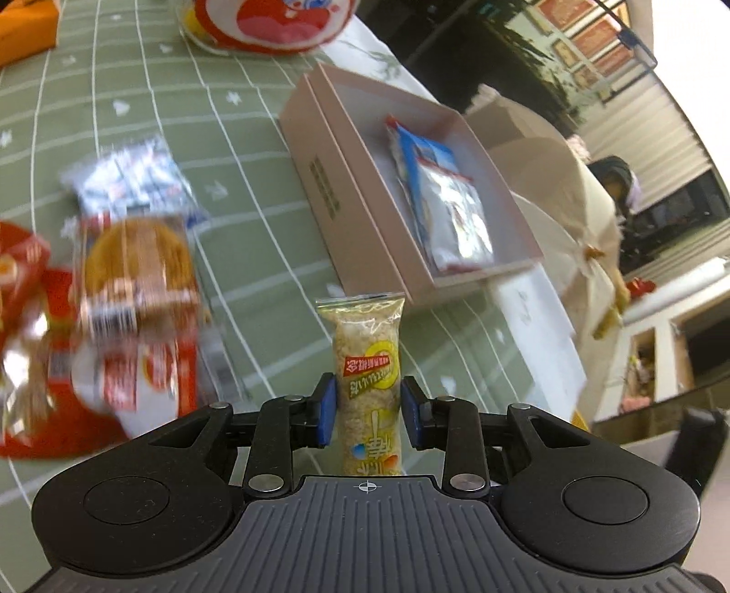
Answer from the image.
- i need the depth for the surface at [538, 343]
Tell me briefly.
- 363 millimetres or so.
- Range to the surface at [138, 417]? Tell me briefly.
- About 111 millimetres from the camera.
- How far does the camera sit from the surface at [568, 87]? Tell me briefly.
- Somewhere near 1420 millimetres.
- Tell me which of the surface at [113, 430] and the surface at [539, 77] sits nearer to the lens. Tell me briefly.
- Going with the surface at [113, 430].
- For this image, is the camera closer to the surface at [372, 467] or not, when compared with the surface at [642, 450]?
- Yes.
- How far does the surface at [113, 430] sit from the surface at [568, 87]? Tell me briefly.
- ~2236 millimetres
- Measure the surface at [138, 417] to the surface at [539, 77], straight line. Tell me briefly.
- About 2182 millimetres, straight-line.
